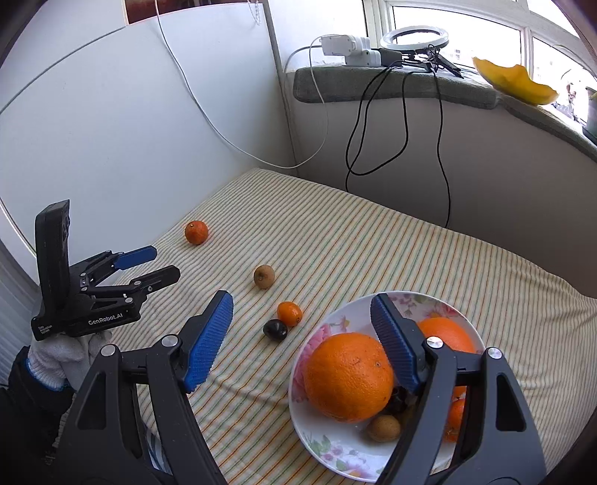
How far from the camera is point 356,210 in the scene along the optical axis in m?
0.334

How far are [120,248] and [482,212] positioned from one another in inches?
26.82

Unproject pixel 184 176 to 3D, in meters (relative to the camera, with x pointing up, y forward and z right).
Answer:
(0.110, 0.384, -0.217)

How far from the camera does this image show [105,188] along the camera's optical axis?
26.6 cm

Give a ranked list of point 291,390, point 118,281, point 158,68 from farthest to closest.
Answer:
point 118,281, point 158,68, point 291,390

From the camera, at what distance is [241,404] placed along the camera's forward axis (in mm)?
168

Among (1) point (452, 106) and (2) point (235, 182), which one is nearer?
(1) point (452, 106)

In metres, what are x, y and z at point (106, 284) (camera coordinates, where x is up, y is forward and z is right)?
(-0.090, 0.306, -0.357)

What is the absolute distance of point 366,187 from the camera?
18.74 inches

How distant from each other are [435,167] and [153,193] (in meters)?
0.514

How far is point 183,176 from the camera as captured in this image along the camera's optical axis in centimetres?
38.2

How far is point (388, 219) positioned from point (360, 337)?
20.7 centimetres

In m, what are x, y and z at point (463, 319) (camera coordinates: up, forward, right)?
(-0.078, 0.162, 0.152)

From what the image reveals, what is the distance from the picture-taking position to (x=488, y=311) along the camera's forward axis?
0.185 metres

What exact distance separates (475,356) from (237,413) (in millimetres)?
203

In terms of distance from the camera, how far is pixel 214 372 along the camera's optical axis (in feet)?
0.632

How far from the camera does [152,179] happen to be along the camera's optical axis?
1.095 ft

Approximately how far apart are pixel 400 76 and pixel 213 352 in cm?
43.7

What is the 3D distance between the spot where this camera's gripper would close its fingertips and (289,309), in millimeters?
101

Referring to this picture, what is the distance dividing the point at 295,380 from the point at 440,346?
0.132 m

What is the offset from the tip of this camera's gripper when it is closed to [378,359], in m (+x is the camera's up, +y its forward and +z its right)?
(-0.050, 0.007, 0.053)

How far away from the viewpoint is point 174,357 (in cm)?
6.4

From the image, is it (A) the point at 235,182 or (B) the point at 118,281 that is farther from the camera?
(A) the point at 235,182

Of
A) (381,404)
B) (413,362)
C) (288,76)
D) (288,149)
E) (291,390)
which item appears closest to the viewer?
(413,362)

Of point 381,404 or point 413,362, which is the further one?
point 381,404

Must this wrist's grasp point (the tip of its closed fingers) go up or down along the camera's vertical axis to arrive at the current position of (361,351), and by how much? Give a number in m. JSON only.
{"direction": "down", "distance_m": 0.042}

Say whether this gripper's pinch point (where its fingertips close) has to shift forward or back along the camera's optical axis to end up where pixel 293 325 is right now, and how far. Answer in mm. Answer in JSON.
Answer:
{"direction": "forward", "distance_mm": 93}
